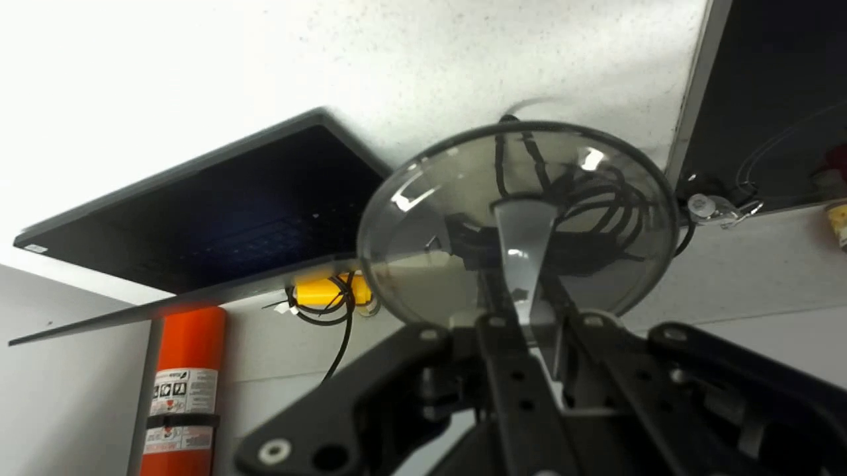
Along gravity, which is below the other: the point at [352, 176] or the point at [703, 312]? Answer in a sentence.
Of the point at [352, 176] and the point at [703, 312], the point at [352, 176] is lower.

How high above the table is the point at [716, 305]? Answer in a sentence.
Relative to the table, the height of the point at [716, 305] is 8 centimeters.

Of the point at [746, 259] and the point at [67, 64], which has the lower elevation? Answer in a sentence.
Of the point at [746, 259] and the point at [67, 64], the point at [67, 64] is lower.

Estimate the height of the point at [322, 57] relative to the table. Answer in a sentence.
The point at [322, 57] is 0 centimeters above the table.

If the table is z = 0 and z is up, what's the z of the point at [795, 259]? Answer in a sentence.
Relative to the table, the height of the point at [795, 259] is 4 centimeters.

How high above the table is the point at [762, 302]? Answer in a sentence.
The point at [762, 302] is 8 centimeters above the table.

